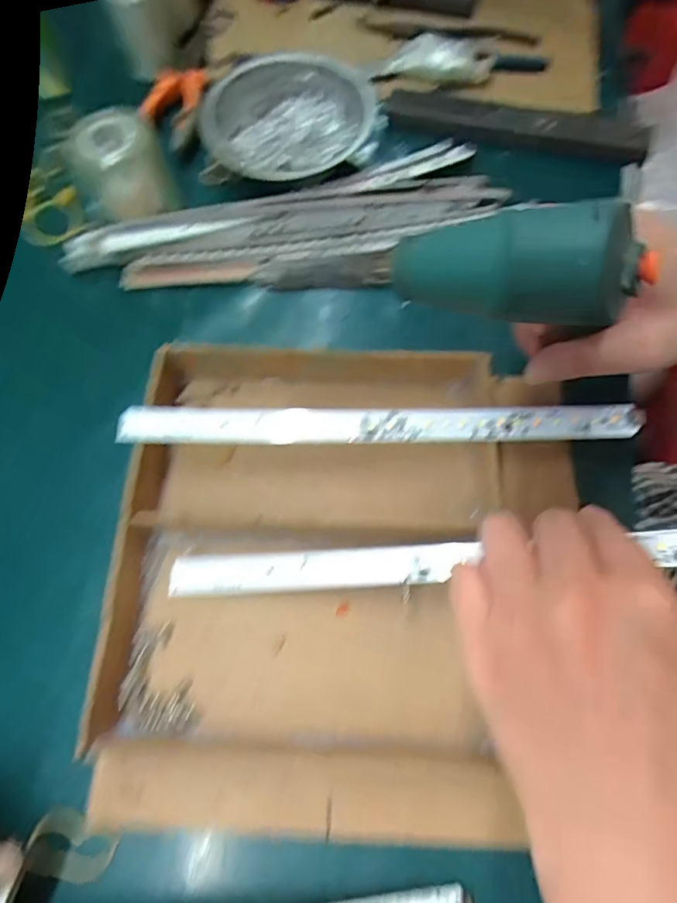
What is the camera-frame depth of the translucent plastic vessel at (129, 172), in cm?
35.9
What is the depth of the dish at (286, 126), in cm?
38.9
